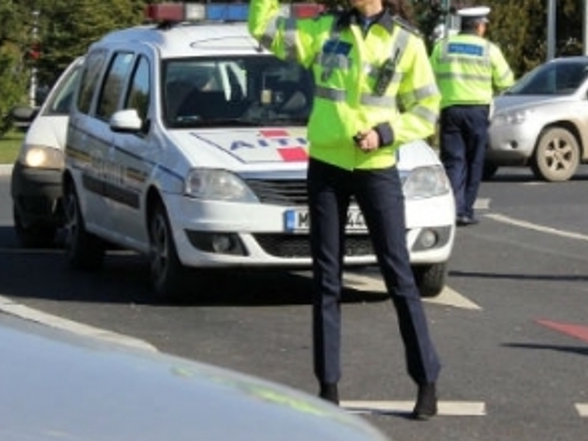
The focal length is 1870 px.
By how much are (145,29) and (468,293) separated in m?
3.00

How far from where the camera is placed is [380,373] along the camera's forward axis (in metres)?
8.71

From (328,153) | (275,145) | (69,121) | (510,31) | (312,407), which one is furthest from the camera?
(510,31)

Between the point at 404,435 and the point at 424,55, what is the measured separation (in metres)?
1.54

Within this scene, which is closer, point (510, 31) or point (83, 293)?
point (83, 293)

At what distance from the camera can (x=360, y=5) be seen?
7.36 meters

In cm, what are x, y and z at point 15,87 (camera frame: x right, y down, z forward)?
(-628, -301, 4230)

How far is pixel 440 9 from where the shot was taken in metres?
27.6

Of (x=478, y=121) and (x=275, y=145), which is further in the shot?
(x=478, y=121)

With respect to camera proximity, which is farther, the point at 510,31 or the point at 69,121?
the point at 510,31

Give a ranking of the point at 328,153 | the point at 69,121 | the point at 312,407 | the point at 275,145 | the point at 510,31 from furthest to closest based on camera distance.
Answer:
the point at 510,31 → the point at 69,121 → the point at 275,145 → the point at 328,153 → the point at 312,407

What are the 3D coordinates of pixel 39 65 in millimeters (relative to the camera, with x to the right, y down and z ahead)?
(-5127, -3130, 37768)

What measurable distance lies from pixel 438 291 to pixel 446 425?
151 inches

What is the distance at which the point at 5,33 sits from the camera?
44.3m

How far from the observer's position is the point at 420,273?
11149 mm

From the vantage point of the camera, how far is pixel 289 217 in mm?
10567

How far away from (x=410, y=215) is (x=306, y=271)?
158 cm

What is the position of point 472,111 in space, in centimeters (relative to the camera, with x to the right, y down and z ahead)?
(146, -89, 1525)

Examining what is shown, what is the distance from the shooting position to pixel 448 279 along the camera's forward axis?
40.5 feet

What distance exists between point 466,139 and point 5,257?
3850 millimetres

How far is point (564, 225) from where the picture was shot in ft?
53.1

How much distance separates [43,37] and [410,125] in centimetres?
3200

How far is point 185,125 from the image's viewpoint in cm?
1143
